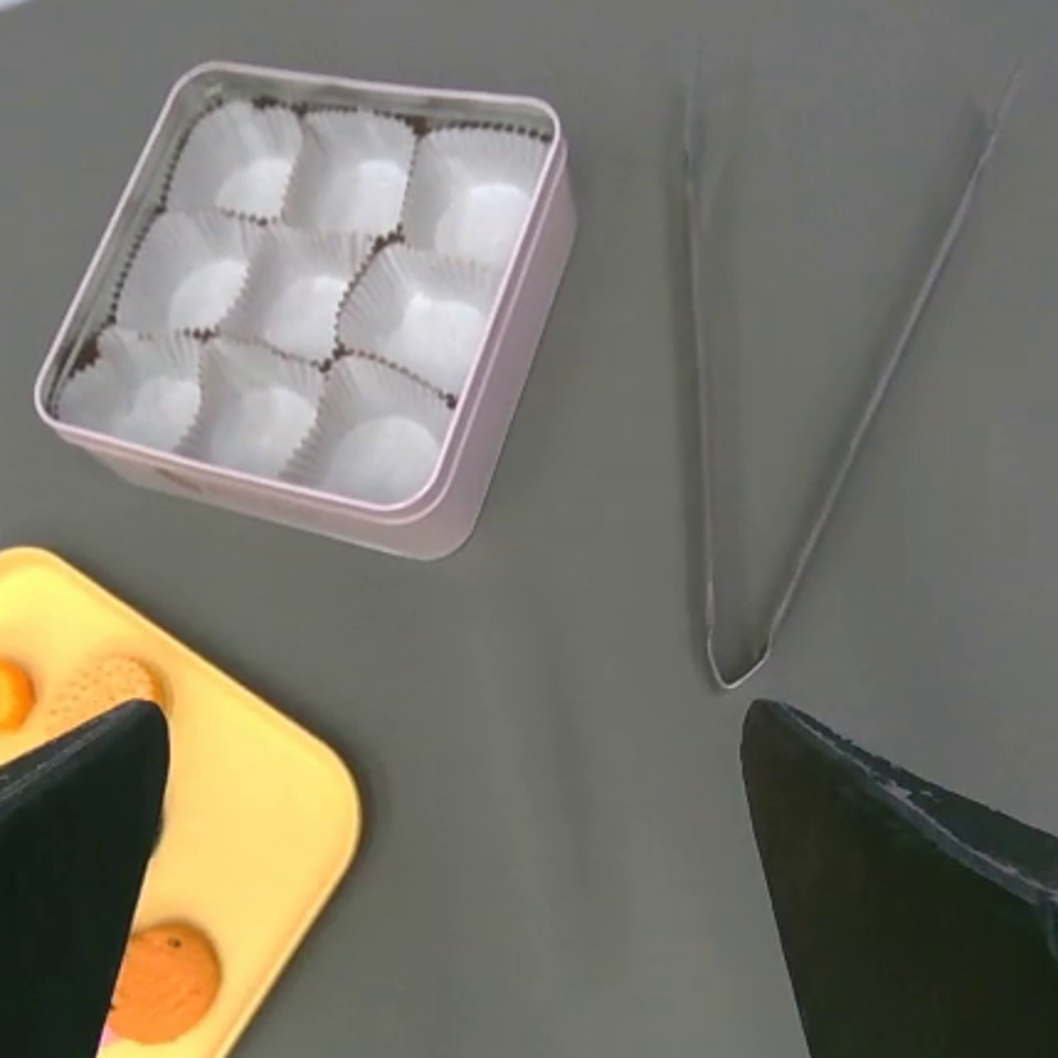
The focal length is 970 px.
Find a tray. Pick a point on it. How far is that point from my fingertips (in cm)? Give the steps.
Where the fingertips would meet: at (451, 721), depth ≈ 14.9 cm
Tray: at (297, 341), depth ≈ 41.3 cm
Forward = object depth - fingertip depth = 41.3 - 14.9 = 26.4 cm
Right of the fingertips ≈ -7.3 cm
Down from the fingertips ≈ -12.7 cm
Straight-line distance = √(forward² + right² + down²) = √(26.4² + (-7.3)² + (-12.7)²) = 30.2 cm
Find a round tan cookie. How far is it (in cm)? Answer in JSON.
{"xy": [107, 681], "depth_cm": 40.9}
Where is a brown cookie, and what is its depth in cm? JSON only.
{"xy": [166, 987], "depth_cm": 35.5}
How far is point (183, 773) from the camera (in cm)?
39.1
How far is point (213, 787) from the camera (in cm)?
38.6
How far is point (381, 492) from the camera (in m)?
0.399
